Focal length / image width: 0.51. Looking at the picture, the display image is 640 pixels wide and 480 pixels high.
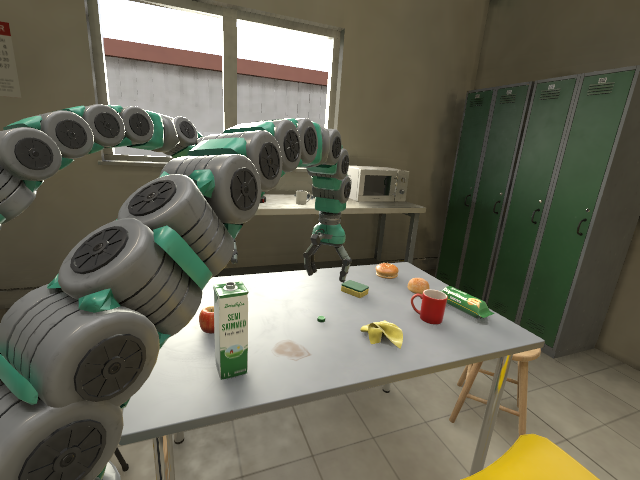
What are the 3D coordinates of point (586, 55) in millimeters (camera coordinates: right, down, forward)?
(1909, -1321, 2396)

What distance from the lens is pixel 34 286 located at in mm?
2438

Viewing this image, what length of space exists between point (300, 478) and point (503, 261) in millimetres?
2094

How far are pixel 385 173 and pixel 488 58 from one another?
64.86 inches

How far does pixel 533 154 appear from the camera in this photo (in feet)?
7.616

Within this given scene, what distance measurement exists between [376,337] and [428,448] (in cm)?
89.1

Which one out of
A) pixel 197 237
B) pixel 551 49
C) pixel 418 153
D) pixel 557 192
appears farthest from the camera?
pixel 418 153

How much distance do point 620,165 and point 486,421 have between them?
1.731m

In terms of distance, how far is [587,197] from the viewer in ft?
6.629

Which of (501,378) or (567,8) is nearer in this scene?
(501,378)

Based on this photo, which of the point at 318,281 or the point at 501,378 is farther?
the point at 318,281

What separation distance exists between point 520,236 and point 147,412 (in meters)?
2.548

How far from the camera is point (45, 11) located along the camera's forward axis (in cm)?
204.9

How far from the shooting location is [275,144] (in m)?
0.494

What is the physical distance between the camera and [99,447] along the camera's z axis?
0.299 metres

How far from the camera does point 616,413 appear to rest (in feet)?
5.919

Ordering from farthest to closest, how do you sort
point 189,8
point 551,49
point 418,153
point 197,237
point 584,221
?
point 418,153, point 551,49, point 189,8, point 584,221, point 197,237

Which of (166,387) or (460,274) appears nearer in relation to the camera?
(166,387)

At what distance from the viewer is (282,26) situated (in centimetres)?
262.1

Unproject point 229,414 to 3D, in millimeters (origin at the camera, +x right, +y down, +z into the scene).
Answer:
(-193, 373, 715)

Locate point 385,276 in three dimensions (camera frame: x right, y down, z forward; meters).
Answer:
(0.291, 0.162, 1.484)

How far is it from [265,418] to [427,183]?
2709mm

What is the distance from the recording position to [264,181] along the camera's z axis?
0.474 metres
